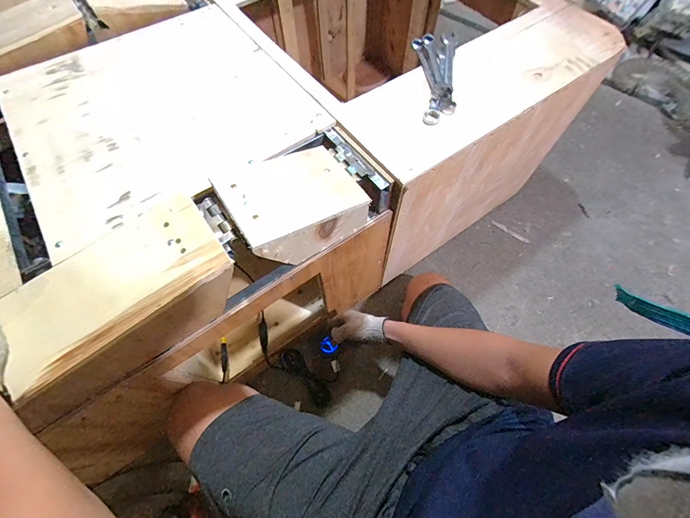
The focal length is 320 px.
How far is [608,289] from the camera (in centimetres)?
84.6

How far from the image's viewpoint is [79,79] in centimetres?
62.3

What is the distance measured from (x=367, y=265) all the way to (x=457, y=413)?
32.4 cm

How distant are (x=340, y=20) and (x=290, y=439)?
4.120 feet

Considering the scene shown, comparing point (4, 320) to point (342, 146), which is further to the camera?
point (342, 146)

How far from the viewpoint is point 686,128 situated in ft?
3.325

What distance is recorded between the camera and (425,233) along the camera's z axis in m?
0.739

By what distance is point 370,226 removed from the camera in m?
0.564

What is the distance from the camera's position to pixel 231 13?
2.347ft

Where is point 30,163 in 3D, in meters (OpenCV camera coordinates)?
(-0.517, -0.156, 0.523)

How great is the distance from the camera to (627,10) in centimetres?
115.4

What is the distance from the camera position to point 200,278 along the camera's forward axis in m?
0.394

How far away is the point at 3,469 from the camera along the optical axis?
0.799 ft

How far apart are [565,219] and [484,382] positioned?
0.715m

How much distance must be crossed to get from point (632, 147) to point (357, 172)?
1.059 meters

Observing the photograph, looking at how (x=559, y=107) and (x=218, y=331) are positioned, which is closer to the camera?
(x=218, y=331)

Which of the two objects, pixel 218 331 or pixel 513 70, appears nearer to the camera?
pixel 218 331

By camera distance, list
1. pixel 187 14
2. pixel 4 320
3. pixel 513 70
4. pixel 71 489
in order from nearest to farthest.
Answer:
pixel 71 489, pixel 4 320, pixel 513 70, pixel 187 14

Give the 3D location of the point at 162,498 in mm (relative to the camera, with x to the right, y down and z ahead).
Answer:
(-387, 508, 676)

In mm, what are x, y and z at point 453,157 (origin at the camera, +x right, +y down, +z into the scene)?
(180, -169, 530)

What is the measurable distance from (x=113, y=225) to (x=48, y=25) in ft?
1.689

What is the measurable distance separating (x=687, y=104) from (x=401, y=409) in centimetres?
137.1

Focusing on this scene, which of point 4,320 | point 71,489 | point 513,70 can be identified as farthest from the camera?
point 513,70
